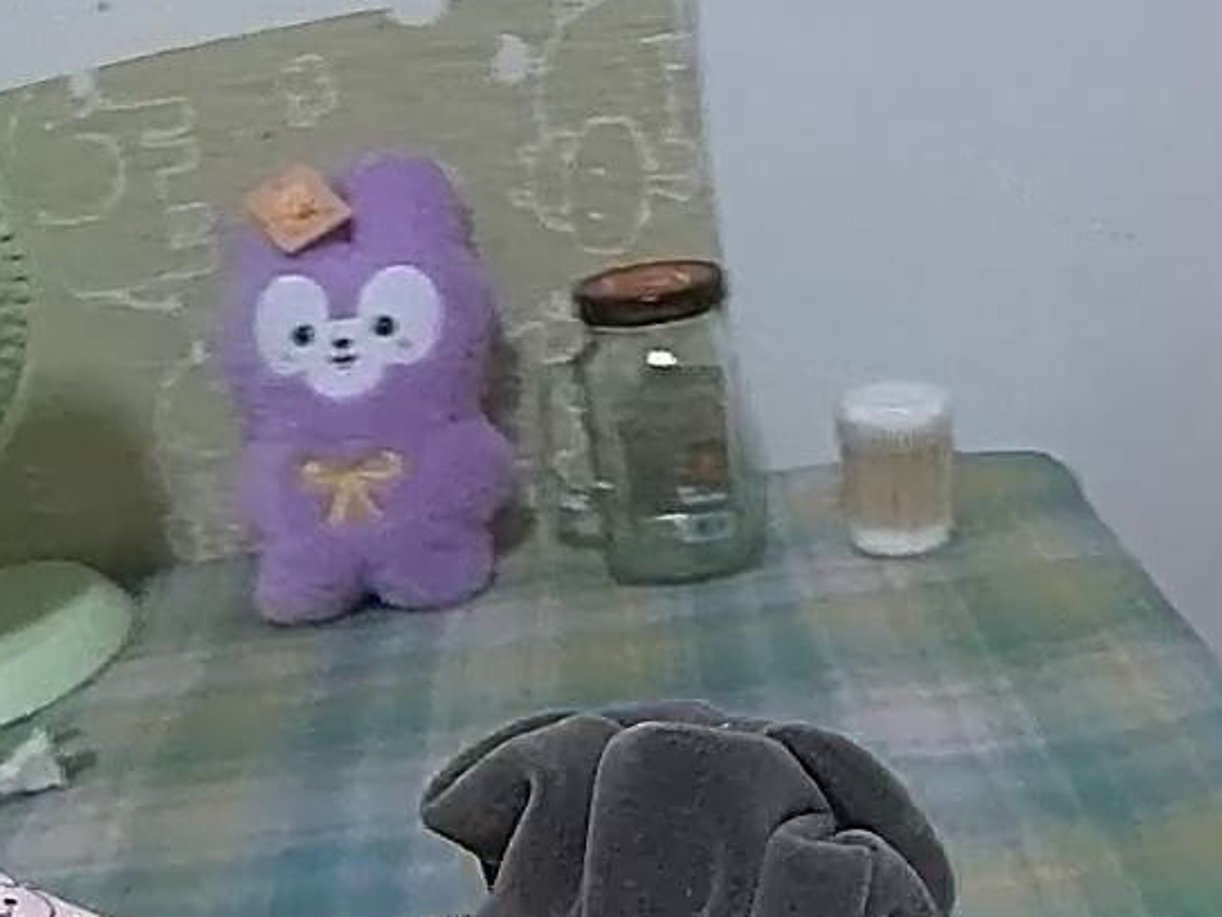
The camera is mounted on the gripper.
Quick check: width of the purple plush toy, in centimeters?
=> Close to 12.0 centimeters.
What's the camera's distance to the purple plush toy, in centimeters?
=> It's about 63.0 centimeters away.
